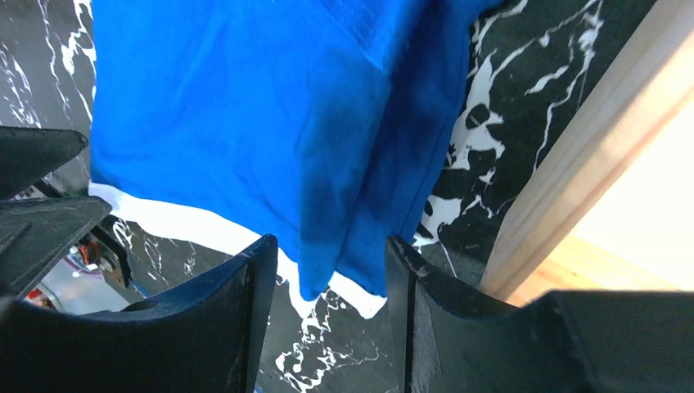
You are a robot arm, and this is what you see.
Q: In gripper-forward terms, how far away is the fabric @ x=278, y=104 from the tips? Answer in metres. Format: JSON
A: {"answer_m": 0.059}
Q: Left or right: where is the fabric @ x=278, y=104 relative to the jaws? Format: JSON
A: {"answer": "left"}
